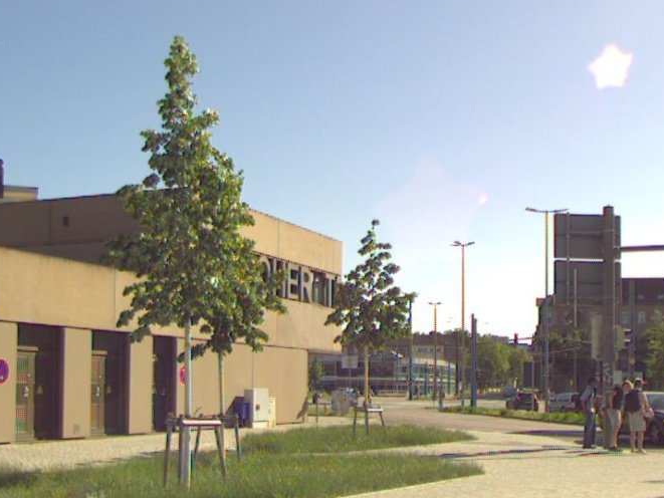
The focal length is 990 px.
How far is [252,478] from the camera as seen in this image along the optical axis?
12280 mm

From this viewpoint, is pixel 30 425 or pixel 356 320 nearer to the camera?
pixel 30 425

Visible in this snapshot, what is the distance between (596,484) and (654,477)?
1754mm

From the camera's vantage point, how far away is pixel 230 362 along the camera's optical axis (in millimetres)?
34024

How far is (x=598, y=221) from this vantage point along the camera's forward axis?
26821 mm

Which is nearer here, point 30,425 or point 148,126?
point 148,126

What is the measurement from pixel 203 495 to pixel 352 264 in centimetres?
1534

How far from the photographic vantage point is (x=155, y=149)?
45.0 feet

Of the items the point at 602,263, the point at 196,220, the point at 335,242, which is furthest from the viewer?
the point at 335,242

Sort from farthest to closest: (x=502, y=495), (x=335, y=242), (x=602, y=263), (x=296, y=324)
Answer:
(x=335, y=242) → (x=296, y=324) → (x=602, y=263) → (x=502, y=495)

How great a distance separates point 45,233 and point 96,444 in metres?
13.1

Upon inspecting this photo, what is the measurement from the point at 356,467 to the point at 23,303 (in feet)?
39.6

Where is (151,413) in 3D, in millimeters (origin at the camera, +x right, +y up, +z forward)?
(-5582, -4835, 29900)

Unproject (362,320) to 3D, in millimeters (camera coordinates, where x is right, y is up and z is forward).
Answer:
(788, -1840, 26145)

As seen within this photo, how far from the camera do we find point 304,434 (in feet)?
79.5

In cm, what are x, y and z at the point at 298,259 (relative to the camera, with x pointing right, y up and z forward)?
(-136, -42, 3964)

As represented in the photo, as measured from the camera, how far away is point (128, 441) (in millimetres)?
23068

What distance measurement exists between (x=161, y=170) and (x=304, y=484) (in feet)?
14.8

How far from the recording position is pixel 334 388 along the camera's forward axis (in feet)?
194

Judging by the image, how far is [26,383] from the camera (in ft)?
80.7

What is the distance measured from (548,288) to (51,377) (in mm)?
13364

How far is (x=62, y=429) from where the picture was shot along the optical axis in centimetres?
2542

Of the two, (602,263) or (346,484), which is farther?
(602,263)
